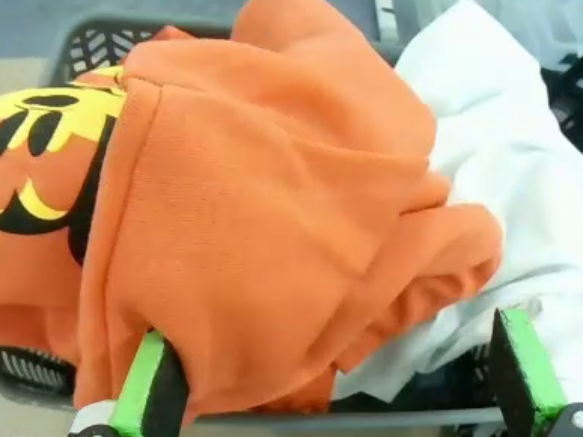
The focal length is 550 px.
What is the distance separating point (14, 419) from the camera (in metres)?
0.32

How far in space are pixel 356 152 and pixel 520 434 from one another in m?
0.09

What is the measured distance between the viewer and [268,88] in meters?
0.16

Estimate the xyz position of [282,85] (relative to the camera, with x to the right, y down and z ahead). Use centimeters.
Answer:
(-0.3, -4.0, 16.2)

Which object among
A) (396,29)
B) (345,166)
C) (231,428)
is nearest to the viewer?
(345,166)

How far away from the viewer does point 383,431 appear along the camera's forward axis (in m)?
0.35

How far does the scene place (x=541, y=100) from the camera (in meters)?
0.31

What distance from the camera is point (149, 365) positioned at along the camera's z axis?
0.401 ft

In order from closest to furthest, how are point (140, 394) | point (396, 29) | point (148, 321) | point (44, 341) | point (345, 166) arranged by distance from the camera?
point (140, 394)
point (148, 321)
point (345, 166)
point (44, 341)
point (396, 29)

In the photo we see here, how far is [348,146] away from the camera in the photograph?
0.543 ft

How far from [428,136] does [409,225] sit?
0.03m

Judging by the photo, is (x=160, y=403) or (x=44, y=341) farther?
(x=44, y=341)

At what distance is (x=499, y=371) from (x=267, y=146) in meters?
0.08

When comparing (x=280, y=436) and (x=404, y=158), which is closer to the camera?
(x=404, y=158)

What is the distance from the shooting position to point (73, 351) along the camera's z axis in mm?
178

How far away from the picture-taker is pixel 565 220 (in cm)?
28.0

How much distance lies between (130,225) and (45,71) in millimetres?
214

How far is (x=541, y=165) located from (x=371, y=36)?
148.7cm

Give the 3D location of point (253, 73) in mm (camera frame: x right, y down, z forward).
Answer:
(-12, -44, 162)

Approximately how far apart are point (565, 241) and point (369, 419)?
0.15 metres

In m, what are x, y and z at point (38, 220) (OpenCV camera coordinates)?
(-0.074, 0.001, 0.150)

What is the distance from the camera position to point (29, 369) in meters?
0.22
